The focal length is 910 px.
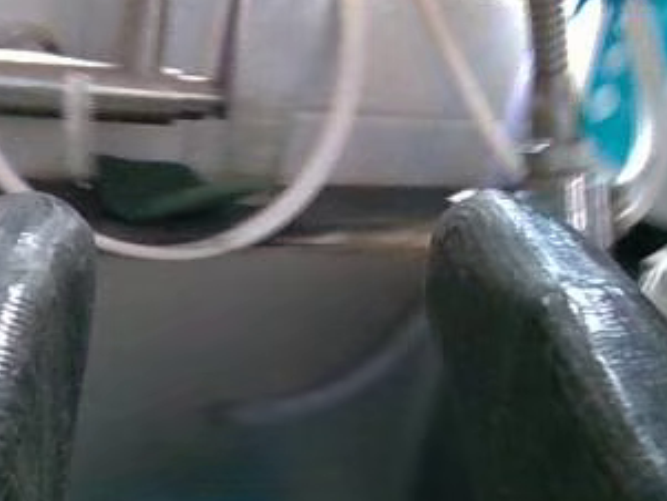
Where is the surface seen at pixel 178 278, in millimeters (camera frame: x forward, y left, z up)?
(434, 78, -14)

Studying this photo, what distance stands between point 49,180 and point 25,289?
368 mm

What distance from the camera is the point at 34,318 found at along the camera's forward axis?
7.0 centimetres

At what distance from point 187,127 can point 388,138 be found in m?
0.134

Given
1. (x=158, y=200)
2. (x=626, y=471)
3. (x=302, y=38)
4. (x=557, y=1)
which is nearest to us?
(x=626, y=471)

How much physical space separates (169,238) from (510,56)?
0.243 metres

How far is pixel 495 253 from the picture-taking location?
89mm

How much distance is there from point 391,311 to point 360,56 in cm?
14.3

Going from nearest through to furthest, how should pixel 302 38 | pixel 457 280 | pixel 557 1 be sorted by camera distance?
pixel 457 280, pixel 557 1, pixel 302 38

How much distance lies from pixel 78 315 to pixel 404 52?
446 millimetres

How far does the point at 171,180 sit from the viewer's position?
44.0 cm

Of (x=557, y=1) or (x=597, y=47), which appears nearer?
(x=557, y=1)

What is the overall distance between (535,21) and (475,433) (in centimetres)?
25.8

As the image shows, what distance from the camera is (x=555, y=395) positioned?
73mm

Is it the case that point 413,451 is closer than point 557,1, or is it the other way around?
point 557,1

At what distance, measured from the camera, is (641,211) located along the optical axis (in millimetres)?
379

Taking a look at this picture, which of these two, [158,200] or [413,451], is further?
[413,451]

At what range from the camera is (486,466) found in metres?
0.088

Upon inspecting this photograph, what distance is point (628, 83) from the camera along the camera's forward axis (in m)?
0.492

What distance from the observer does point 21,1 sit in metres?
0.404

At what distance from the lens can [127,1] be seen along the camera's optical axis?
1.287 ft

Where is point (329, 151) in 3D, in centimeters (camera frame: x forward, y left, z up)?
(47.2, 0.3, 5.3)

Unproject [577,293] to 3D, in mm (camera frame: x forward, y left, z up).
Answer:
(78, -20, -3)
